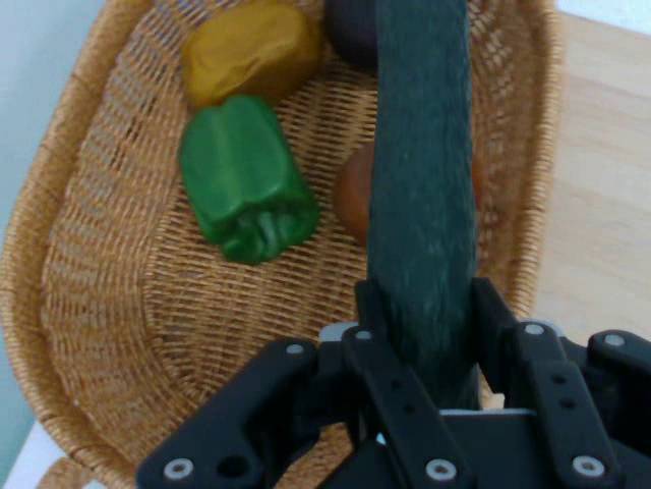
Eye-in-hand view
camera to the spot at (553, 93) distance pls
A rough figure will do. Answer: around 309 millimetres
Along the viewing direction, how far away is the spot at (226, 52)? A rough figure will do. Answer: around 375 millimetres
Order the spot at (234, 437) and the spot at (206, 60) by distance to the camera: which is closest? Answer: the spot at (234, 437)
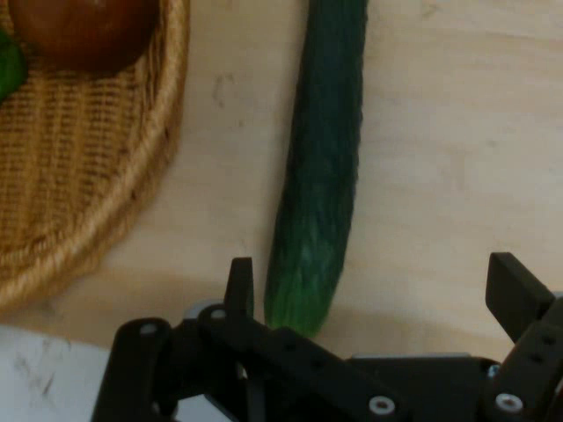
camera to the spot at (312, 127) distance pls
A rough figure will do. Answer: around 278 millimetres
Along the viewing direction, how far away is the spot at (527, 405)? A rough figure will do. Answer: around 92 millimetres
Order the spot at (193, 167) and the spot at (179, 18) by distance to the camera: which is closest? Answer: the spot at (179, 18)
